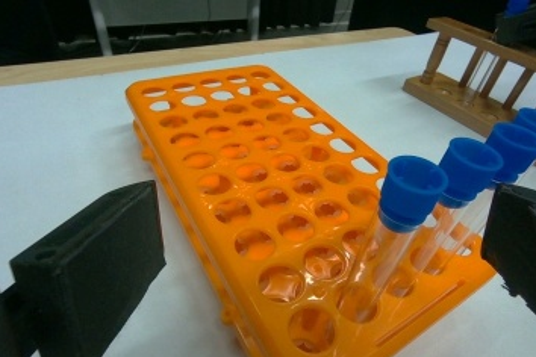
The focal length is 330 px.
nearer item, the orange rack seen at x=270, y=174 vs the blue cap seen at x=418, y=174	blue cap
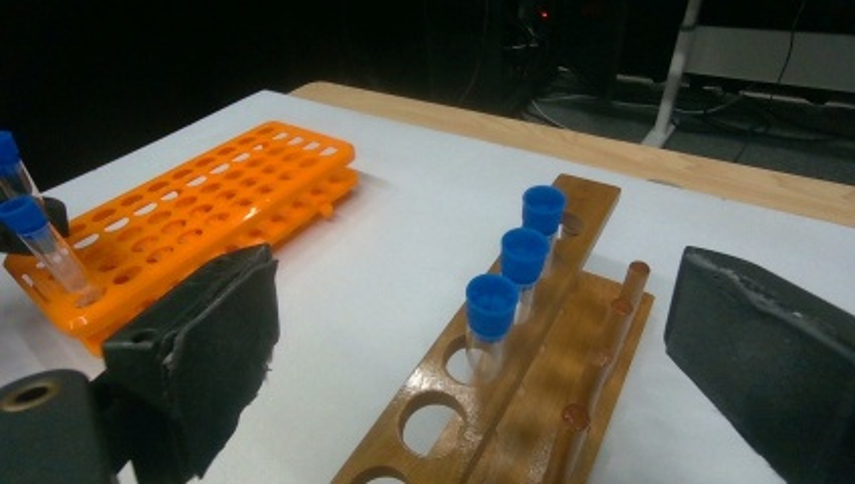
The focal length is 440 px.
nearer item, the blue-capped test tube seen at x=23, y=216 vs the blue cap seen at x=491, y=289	blue cap
